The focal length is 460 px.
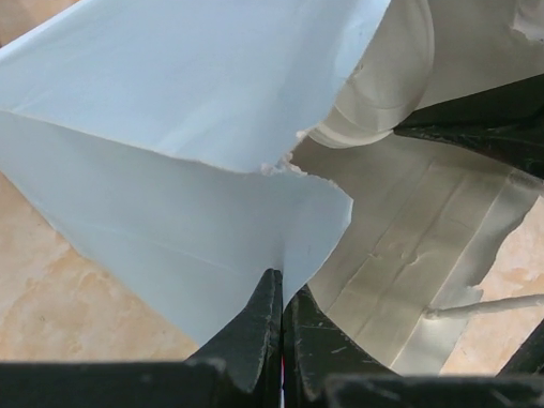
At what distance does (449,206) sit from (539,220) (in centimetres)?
29.0

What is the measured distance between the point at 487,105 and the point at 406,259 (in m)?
0.072

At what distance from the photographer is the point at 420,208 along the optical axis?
0.215 meters

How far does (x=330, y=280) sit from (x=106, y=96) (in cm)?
12.4

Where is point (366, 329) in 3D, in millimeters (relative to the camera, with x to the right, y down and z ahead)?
(39, 52, 188)

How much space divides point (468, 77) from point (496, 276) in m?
0.234

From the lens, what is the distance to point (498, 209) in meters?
0.194

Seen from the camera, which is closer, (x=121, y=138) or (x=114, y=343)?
(x=121, y=138)

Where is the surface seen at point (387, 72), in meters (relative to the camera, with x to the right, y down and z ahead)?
(0.052, -0.059, 0.210)

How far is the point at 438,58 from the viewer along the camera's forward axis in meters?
0.236

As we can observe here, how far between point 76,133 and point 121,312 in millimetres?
189

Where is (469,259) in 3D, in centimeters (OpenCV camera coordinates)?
(8.3, 2.3, 19.0)

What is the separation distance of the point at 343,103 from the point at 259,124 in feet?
0.263

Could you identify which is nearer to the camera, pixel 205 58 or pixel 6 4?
pixel 205 58

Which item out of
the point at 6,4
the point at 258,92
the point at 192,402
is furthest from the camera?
the point at 6,4

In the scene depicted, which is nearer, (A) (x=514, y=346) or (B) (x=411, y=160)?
(B) (x=411, y=160)

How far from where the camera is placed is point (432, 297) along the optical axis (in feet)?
0.603

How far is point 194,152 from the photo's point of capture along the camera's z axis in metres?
0.134

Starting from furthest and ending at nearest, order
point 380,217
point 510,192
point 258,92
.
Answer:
1. point 380,217
2. point 510,192
3. point 258,92

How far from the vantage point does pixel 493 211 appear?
0.636ft

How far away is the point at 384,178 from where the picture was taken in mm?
239

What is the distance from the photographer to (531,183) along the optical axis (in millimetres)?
197

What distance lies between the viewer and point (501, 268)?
0.405 m
